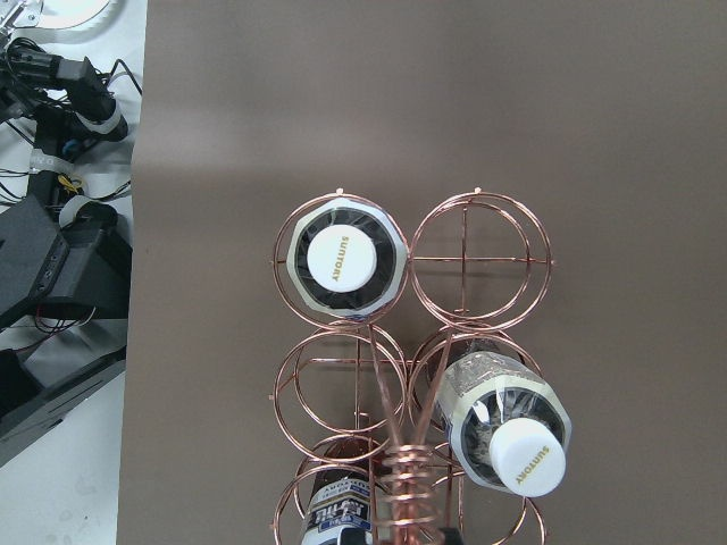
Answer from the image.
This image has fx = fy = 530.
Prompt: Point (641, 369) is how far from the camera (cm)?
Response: Around 45.5 centimetres.

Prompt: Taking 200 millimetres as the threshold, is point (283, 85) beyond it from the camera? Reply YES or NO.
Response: YES

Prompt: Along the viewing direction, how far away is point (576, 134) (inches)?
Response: It's roughly 17.8 inches from the lens.

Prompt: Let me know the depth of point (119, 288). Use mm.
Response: About 496 millimetres.

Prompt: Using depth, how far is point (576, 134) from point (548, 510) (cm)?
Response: ~32.7 centimetres

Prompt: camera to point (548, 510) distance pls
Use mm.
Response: Maybe 462 millimetres.

